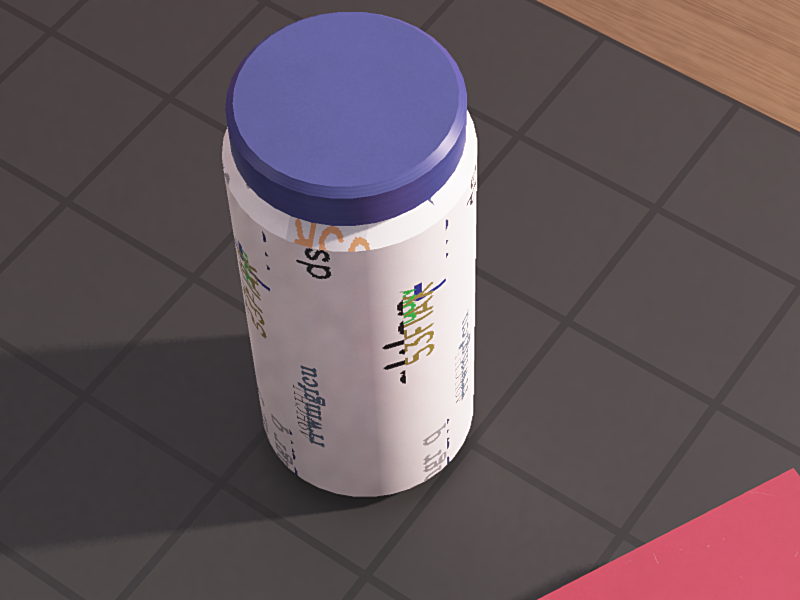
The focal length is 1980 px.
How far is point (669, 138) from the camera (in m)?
0.66
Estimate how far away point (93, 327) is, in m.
0.63
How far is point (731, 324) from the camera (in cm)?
62.1
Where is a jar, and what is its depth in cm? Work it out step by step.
Location: (356, 247)
Endpoints: (237, 254), (474, 254)
Size in the image = 474 - 237 = 237 px
Real size: about 6.2 cm
Distance from the camera = focal length * real size / size in the image = 1980 * 6.2 / 237 = 51.8 cm
